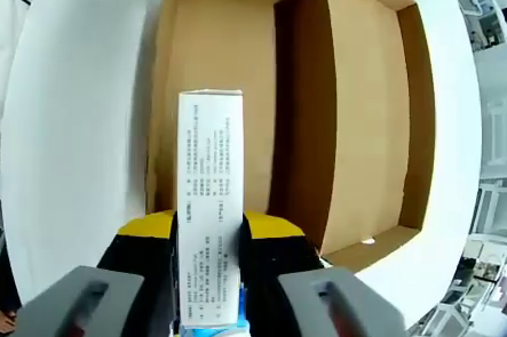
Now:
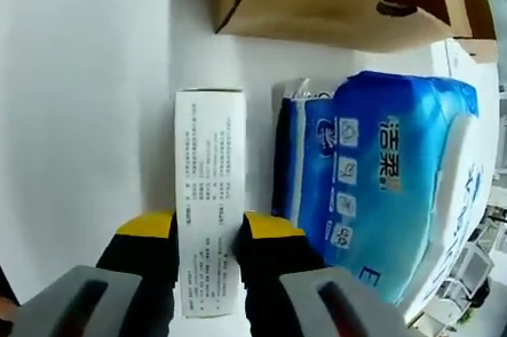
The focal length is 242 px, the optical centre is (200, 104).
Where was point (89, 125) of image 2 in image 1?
[76, 253]
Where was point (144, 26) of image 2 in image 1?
[104, 213]
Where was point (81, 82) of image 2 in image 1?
[71, 233]
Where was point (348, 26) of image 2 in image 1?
hidden
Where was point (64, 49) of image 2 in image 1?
[60, 213]
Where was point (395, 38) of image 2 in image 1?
hidden
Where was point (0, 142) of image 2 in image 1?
[24, 245]
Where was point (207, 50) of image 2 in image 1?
hidden
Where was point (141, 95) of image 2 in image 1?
[103, 247]
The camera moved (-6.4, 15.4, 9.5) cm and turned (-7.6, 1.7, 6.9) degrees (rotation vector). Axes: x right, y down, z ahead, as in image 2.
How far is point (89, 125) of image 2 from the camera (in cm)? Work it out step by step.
In image 1: (76, 253)
Lens distortion: too large to triangulate
Depth: about 14.5 cm
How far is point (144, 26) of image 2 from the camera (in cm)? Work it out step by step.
In image 1: (104, 213)
Lens distortion: too large to triangulate
Depth: about 15.1 cm
